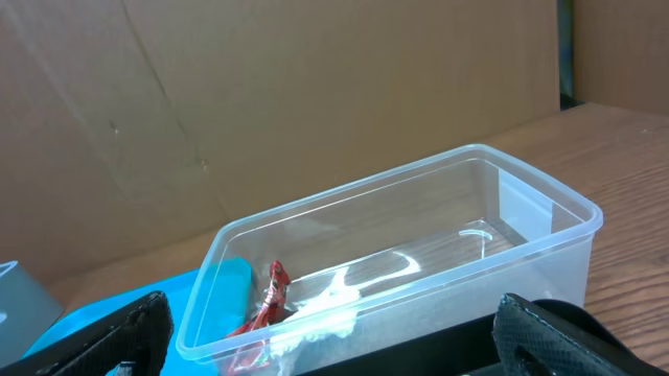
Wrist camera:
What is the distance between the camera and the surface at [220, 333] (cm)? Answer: The camera is 29.4cm from the surface at [220, 333].
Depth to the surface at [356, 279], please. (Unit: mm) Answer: 397mm from the camera.
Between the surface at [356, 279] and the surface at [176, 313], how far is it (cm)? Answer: Close to 23.8cm.
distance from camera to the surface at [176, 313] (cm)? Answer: Looks like 43.2cm.
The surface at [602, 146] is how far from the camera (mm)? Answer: Maybe 493mm.
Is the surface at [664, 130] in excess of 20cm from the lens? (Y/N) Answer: Y
